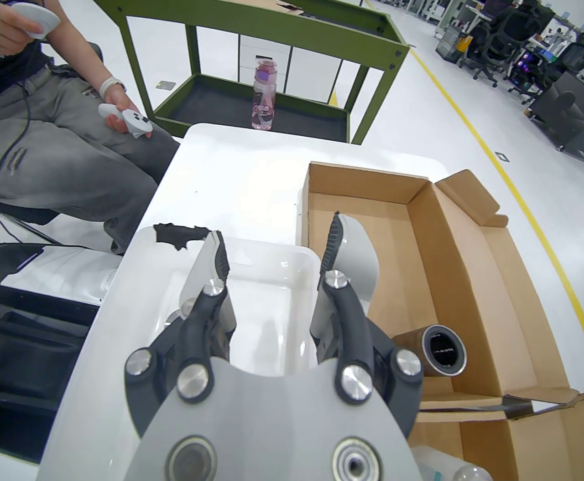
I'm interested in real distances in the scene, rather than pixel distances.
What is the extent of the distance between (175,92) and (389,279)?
936 mm

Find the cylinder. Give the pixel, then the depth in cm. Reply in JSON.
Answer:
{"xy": [440, 350], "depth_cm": 23.7}

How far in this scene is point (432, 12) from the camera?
406.4 centimetres

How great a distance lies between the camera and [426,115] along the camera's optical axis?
6.361 ft

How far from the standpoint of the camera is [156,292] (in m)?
0.287

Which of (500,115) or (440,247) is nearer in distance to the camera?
(440,247)

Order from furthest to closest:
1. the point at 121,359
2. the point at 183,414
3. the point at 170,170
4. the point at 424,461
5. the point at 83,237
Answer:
the point at 83,237 → the point at 170,170 → the point at 121,359 → the point at 424,461 → the point at 183,414

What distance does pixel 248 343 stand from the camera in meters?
0.273

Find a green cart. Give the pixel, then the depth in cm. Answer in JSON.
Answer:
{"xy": [255, 23], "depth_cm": 43.6}

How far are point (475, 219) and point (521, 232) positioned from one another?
1461 millimetres

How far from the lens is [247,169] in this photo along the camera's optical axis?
43.1cm

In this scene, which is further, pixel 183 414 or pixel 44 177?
pixel 44 177

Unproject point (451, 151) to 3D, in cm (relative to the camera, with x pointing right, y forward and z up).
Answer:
(134.9, 167.7, 65.2)

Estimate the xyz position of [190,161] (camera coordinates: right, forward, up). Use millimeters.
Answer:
(-185, 427, 140)

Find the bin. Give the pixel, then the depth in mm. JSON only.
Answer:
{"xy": [259, 292], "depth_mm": 307}

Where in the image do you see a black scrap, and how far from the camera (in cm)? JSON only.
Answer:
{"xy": [179, 232], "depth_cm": 23.1}

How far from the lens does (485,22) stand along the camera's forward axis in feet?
8.353

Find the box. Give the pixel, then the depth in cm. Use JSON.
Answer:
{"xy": [411, 256], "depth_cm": 35.8}

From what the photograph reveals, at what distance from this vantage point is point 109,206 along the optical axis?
51.2 centimetres

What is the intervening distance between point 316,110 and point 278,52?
3.643 ft

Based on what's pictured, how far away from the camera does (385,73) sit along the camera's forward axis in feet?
1.508

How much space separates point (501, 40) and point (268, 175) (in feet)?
14.263
